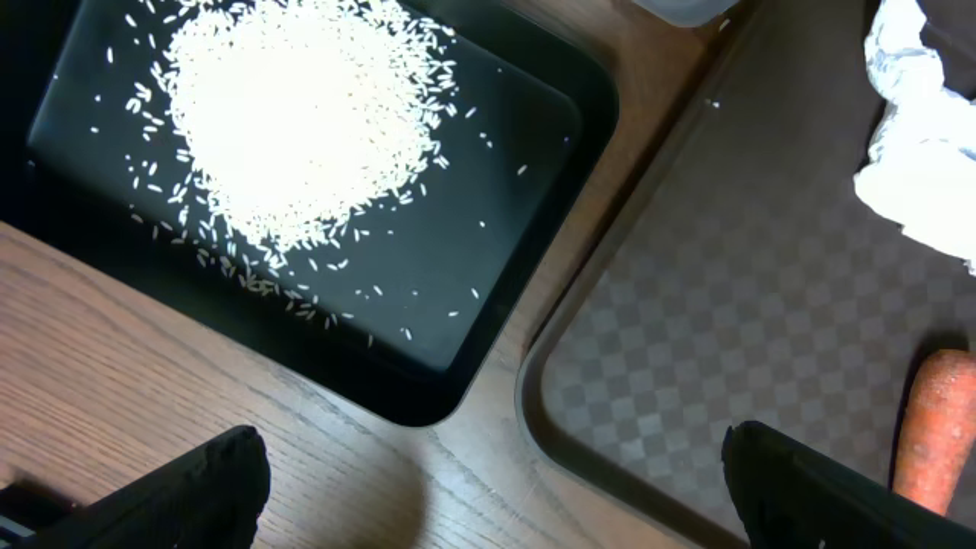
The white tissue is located 27.0 centimetres from the end effector's fingertips.
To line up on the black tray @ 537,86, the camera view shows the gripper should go up.
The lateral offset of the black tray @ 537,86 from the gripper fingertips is 2.3 centimetres right.
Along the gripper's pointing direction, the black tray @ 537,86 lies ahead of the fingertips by 19.3 centimetres.
